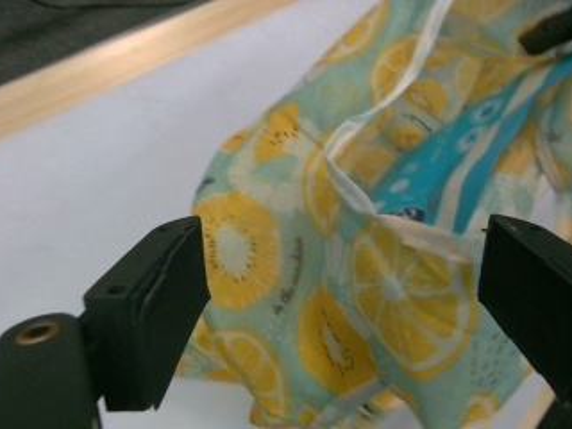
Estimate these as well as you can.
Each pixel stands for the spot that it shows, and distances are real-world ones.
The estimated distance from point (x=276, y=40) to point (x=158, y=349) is 0.461 m.
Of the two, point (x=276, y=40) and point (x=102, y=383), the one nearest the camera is point (x=102, y=383).
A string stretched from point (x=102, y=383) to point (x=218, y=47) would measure 0.445 m.
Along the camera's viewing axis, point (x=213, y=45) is 0.452 m out.
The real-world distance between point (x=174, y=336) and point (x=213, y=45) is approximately 0.436 m.
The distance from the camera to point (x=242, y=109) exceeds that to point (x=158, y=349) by 0.348 m.
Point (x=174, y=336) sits 0.081 m from the camera.
